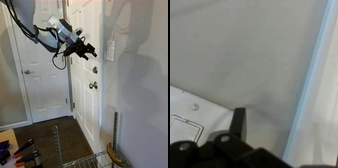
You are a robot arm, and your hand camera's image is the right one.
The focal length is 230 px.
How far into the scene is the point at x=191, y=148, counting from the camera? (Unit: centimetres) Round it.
10 cm.
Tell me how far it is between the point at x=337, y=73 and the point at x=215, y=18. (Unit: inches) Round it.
7 in.
